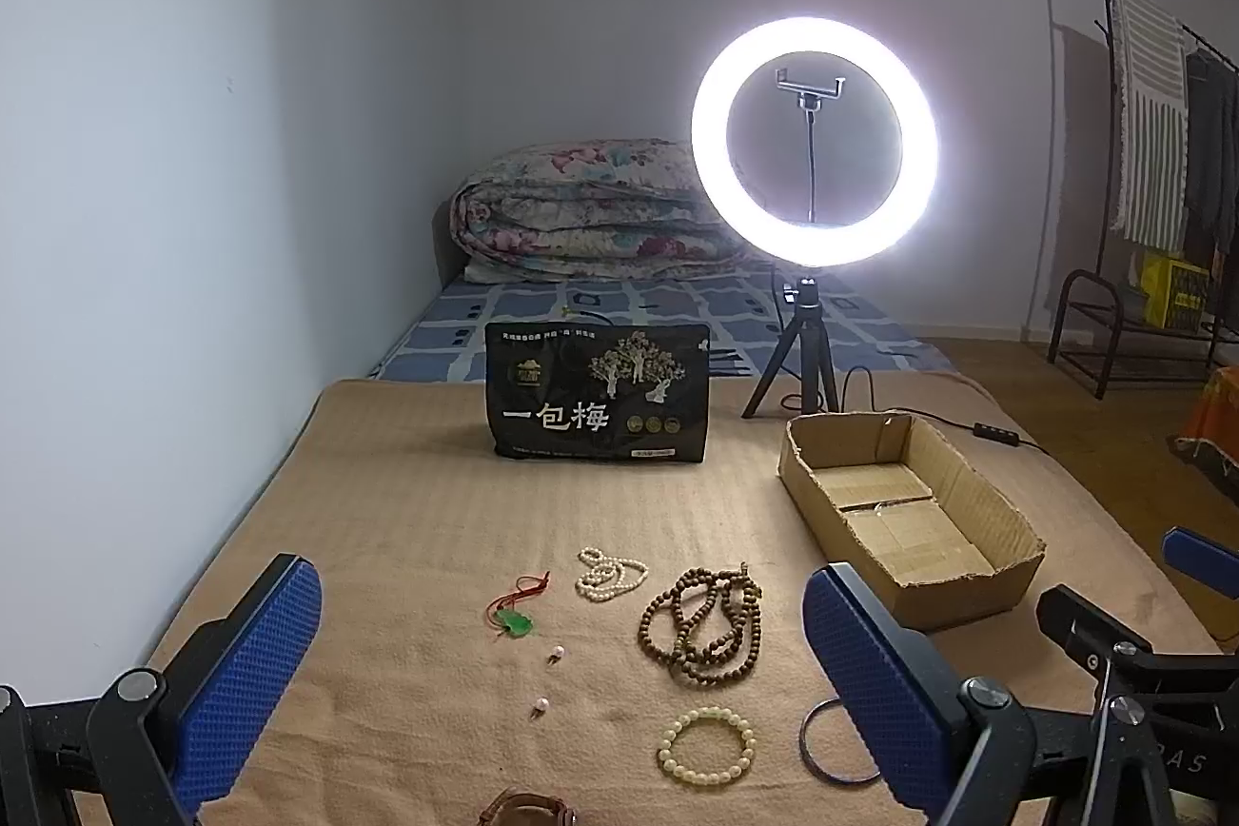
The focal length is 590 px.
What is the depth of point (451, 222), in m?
1.302
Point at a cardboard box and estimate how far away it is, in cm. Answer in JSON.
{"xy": [889, 499], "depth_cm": 52.0}
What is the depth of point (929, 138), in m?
0.468
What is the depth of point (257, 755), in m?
0.301
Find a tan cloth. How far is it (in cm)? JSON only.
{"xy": [328, 773], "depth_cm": 29.8}
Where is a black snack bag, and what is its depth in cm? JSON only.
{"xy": [566, 391], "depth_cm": 62.0}
